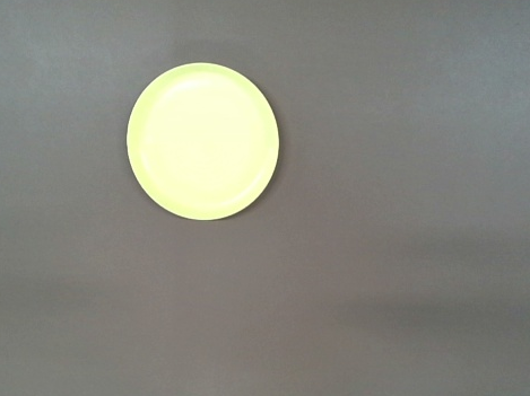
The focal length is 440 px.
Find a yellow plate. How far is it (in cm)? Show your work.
Position in the image: (202, 137)
Edge pixels: (148, 86), (257, 196)
Span in the image = √((257 - 148)² + (196 - 86)²) = 155 px
Physical span ≈ 18.5 cm
Depth = focal length × physical span / span in the image = 440 × 18.5 / 155 = 52.5 cm
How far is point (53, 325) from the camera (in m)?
0.64
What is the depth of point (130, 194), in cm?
57.1
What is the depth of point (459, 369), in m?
0.60
